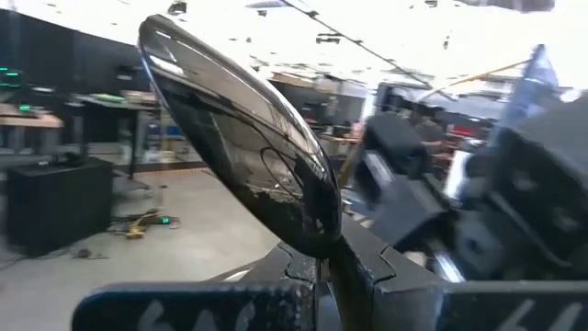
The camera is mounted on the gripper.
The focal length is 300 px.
**Which lies at a shorter distance from the camera: pixel (351, 223) or the teal-handled spoon @ (241, 144)?**
The teal-handled spoon @ (241, 144).

**Which lies at a shorter distance from the camera: pixel (357, 53) or pixel (43, 175)?**
Pixel (43, 175).

**Which lies at a shorter distance from the camera: pixel (74, 211) or pixel (277, 242)?**
Pixel (74, 211).

**Please tell me the depth of pixel (63, 253) as seen from the camera. Round it. Write numbers in words.**
Two hundred seven centimetres.

